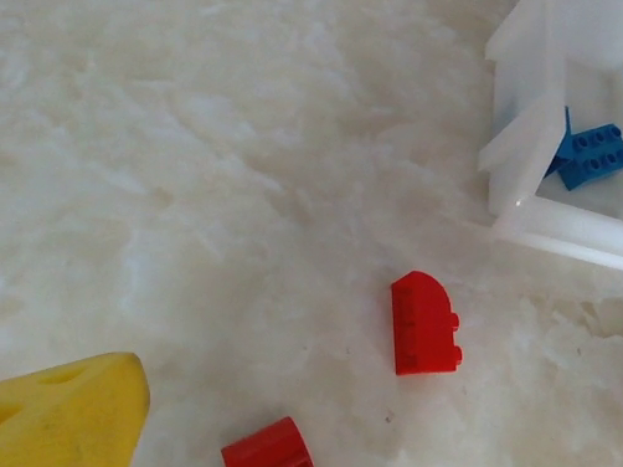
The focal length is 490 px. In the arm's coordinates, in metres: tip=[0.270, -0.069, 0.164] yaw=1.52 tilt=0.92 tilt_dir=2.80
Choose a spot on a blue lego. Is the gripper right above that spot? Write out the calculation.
Blue lego: at (596, 154)
Where the gripper would land: (270, 401)
Error right in the picture ~ 0.190 m
Error up in the picture ~ 0.152 m
Picture right, in the arm's axes = (cos(yaw), sin(yaw)) = (cos(1.52), sin(1.52)) = (0.051, 0.999)
Picture up, in the arm's axes = (-sin(yaw), cos(yaw)) = (-0.999, 0.051)
Move = error right * picture right + error up * picture up = 0.190 * (0.051, 0.999) + 0.152 * (-0.999, 0.051) = (-0.142, 0.198) m
New position = tip + move = (0.270, -0.069) + (-0.142, 0.198) = (0.128, 0.129) m
Length of the move = sqrt((-0.142)**2 + 0.198**2) = 0.244 m
Lined up (within 0.02 m)? 0.244 >= 0.02, so no
